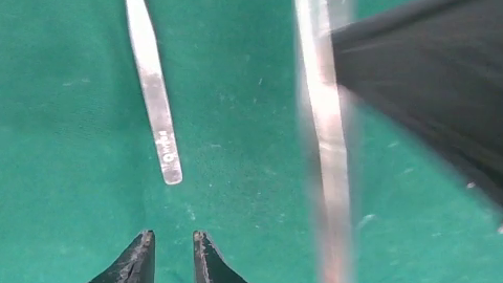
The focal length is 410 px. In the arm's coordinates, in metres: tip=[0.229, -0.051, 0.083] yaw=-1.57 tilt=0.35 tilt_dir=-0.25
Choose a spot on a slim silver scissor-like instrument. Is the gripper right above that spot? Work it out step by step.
Slim silver scissor-like instrument: pixel (140, 27)
Where the gripper would land: (167, 151)
Offset right in the picture: about -0.011 m
Offset up in the picture: about 0.061 m
Picture right, in the arm's axes = (cos(yaw), sin(yaw)) = (cos(-1.57), sin(-1.57)) = (0.001, -1.000)
Picture up, in the arm's axes = (-sin(yaw), cos(yaw)) = (1.000, 0.001)
Move = offset right * picture right + offset up * picture up = -0.011 * (0.001, -1.000) + 0.061 * (1.000, 0.001) = (0.061, 0.011) m
New position = tip + move = (0.229, -0.051) + (0.061, 0.011) = (0.290, -0.040) m
Distance to move = sqrt(0.061^2 + 0.011^2) = 0.062 m
Lined up (within 0.02 m)? 0.062 >= 0.02, so no
